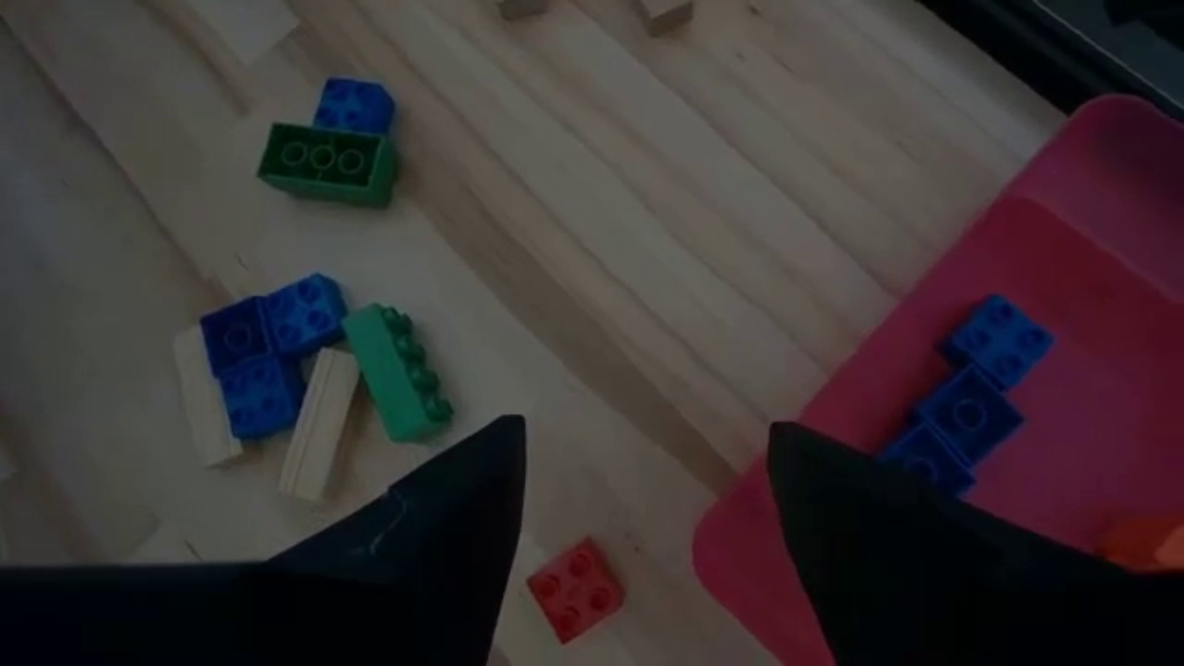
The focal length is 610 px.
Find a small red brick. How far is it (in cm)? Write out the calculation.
Position in the image: (572, 587)
Endpoints: (543, 611), (612, 568)
Size in the image = √((612 − 543)² + (611 − 568)²) = 81 px
True size ≈ 3.5 cm
Distance = focal length × true size ÷ size in the image = 610 × 3.5 ÷ 81 = 26.4 cm
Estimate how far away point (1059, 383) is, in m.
0.279
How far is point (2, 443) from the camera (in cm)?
32.0
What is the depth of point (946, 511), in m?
0.070
